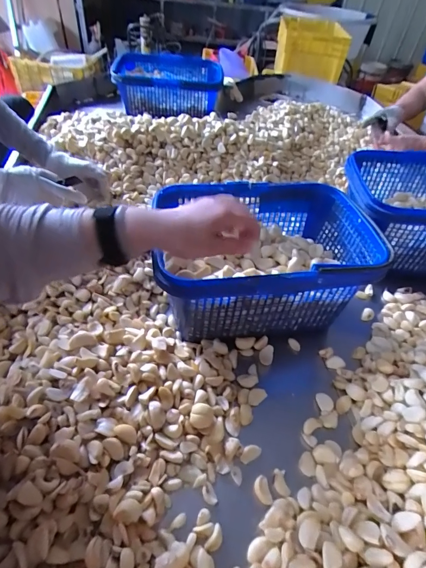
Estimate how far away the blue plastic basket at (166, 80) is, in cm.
109.7
